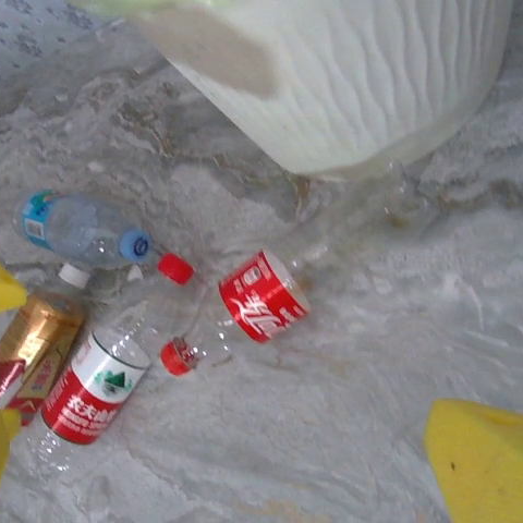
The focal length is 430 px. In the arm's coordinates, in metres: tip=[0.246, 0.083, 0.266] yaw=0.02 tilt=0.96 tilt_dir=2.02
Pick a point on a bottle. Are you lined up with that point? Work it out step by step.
Bottle: pixel (81, 228)
Spot straight below the gripper: (404, 430)
Error right in the picture ≈ -0.272 m
Error up in the picture ≈ 0.206 m
Picture right, in the arm's axes = (cos(yaw), sin(yaw)) = (cos(0.02), sin(0.02)) = (1.000, 0.020)
Picture up, in the arm's axes = (-sin(yaw), cos(yaw)) = (-0.020, 1.000)
Move = error right · picture right + error up · picture up = -0.272 · (1.000, 0.020) + 0.206 · (-0.020, 1.000) = (-0.276, 0.201) m
Goal = tip + move = (0.246, 0.083) + (-0.276, 0.201) = (-0.030, 0.284) m
Distance to move = √((-0.276)² + 0.201²) = 0.341 m
Lined up (within 0.02 m)? 0.341 ≥ 0.02, so no
